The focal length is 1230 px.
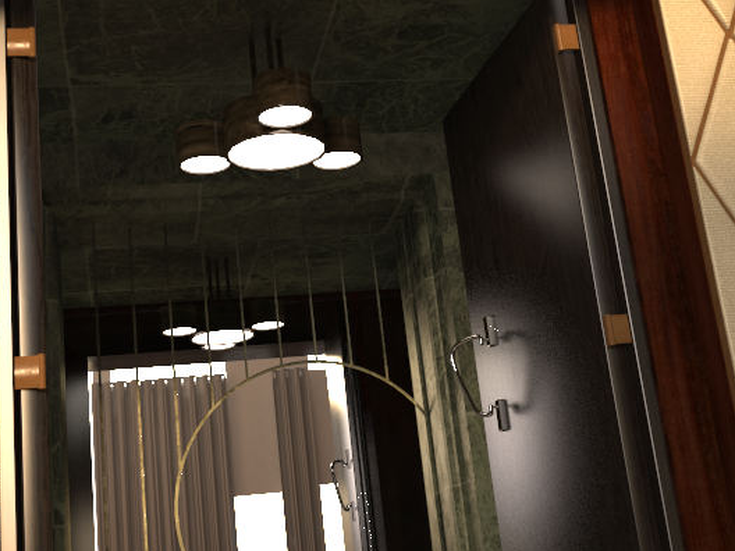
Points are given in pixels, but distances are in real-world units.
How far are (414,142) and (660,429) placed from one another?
1902 millimetres

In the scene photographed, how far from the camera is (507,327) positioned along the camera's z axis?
10.1 ft

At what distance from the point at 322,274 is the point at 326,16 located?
1.23m

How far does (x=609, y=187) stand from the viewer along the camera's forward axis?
2645 mm

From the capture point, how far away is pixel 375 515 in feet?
13.6

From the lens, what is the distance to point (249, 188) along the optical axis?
410 centimetres

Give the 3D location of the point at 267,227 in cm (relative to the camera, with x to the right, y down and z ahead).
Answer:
(-35, -17, 435)

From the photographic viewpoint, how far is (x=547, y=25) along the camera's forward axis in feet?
9.10

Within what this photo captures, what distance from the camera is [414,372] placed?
429 cm

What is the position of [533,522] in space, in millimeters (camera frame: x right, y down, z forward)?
(399, 590, 2965)

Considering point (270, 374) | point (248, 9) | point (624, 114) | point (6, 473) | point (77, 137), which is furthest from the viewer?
point (270, 374)

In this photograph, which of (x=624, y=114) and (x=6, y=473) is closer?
(x=6, y=473)

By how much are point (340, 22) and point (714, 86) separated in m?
1.16

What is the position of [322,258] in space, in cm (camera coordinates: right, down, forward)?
(-16, -6, 435)

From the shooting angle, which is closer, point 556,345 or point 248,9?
point 556,345

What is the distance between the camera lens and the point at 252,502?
4.07 meters

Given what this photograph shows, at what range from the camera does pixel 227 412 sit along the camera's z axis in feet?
13.6

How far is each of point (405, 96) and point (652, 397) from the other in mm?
1669

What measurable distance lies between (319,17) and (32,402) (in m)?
1.45

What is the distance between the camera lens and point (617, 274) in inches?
103

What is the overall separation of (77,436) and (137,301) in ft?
1.59

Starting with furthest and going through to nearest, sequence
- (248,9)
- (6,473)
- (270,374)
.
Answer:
(270,374) > (248,9) > (6,473)

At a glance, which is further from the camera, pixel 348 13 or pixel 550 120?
pixel 348 13
